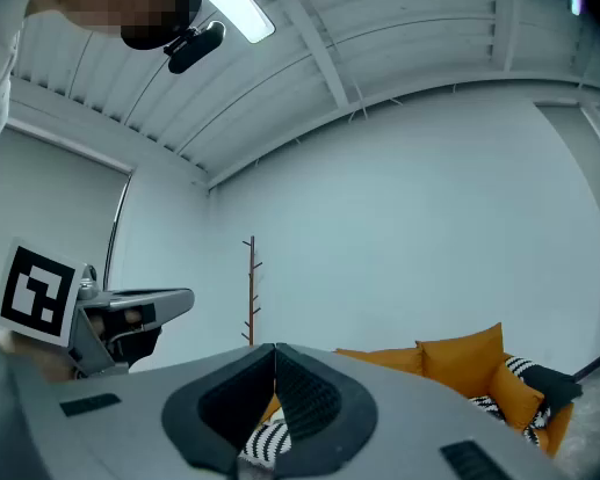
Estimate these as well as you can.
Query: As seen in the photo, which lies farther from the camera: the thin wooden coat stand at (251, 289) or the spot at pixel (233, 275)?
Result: Farther: the spot at pixel (233, 275)
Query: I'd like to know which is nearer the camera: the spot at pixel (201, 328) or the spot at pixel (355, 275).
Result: the spot at pixel (355, 275)
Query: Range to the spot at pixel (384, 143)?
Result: I'd say 1.37 metres.
